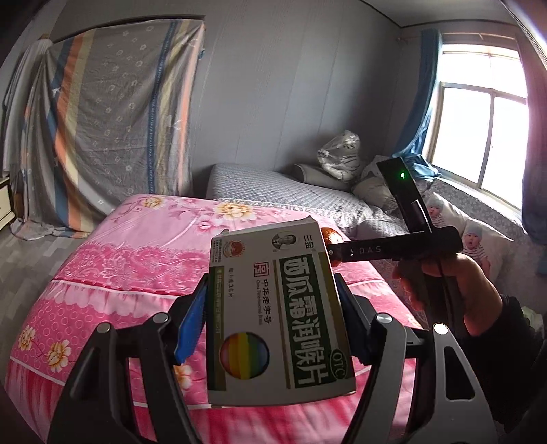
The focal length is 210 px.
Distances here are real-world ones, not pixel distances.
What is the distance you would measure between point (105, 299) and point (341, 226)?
1.259 metres

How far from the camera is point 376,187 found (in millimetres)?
1741

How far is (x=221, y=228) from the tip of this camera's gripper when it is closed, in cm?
41.0

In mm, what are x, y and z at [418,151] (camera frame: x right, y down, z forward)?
(1465, -715, 1666)

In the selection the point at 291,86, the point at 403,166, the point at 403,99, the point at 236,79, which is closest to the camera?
the point at 403,166

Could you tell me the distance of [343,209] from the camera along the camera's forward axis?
1.352 m

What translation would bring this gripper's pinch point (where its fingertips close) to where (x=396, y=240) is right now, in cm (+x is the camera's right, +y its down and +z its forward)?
(11.0, -1.8, 3.3)

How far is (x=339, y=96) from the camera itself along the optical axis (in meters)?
1.863

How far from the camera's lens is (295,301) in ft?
0.302

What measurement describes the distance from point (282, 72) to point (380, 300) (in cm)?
200.8

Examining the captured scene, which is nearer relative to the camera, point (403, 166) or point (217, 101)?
point (403, 166)

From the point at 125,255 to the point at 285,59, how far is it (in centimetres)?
205.7

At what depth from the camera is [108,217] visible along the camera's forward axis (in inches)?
17.04

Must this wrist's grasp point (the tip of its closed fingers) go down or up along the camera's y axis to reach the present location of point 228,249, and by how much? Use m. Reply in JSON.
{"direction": "up", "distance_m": 0.019}

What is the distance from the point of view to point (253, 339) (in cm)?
8.3

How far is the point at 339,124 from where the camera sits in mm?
2007

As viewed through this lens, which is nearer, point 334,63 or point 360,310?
point 360,310

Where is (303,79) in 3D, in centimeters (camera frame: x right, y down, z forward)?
(29.4, -139.3, 169.3)

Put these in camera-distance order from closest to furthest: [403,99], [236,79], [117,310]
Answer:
[117,310] → [236,79] → [403,99]

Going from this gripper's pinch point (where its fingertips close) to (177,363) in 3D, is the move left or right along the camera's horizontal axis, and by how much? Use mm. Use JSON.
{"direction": "left", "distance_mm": 36}

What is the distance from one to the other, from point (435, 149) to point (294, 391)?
255.0 cm

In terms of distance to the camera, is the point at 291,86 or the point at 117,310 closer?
the point at 117,310

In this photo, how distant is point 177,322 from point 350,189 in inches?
84.33

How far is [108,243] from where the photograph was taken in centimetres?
34.0

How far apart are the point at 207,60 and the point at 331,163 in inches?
59.72

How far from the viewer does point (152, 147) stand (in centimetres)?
116.0

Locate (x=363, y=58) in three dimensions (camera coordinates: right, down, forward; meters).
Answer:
(1.028, -1.867, 1.691)
